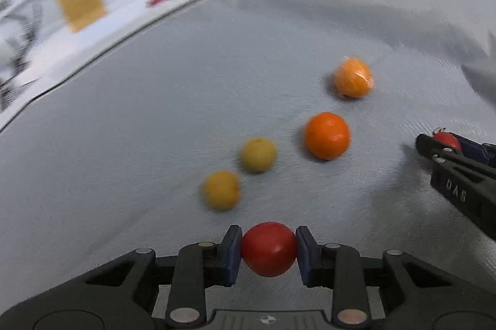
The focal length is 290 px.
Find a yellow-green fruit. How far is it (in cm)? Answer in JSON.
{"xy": [258, 155], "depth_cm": 21.1}
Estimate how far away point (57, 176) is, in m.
0.21
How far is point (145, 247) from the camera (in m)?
0.19
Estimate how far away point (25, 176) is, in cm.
20.7
